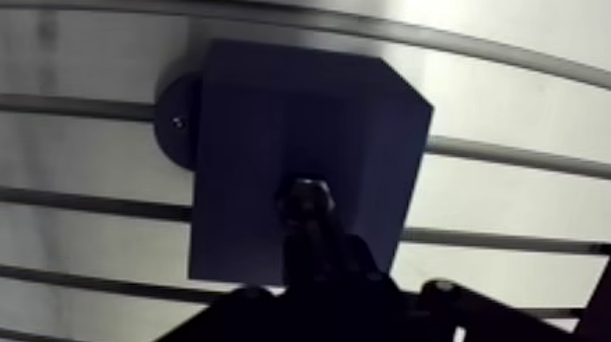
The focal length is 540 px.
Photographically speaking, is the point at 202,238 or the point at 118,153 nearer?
the point at 202,238

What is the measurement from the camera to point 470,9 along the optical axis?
0.738 feet

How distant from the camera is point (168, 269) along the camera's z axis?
0.27 metres

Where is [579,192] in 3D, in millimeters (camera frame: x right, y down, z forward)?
(157, 11, 274)

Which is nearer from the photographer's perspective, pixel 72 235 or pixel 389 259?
pixel 389 259

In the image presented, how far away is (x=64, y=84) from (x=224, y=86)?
0.10 meters

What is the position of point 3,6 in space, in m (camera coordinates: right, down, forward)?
(-0.132, -0.076, 0.202)

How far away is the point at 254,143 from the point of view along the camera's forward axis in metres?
0.17

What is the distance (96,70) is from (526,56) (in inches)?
8.04

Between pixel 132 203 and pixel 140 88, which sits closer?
pixel 140 88

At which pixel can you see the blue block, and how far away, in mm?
(253,131), 165 mm

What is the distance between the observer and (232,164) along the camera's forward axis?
0.17 meters

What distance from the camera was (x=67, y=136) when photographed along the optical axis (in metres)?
0.23

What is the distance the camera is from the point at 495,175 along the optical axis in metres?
0.26

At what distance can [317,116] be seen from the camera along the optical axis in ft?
0.54

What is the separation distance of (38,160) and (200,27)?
0.335ft

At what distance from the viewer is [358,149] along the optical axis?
0.562ft

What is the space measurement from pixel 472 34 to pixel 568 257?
0.15 metres
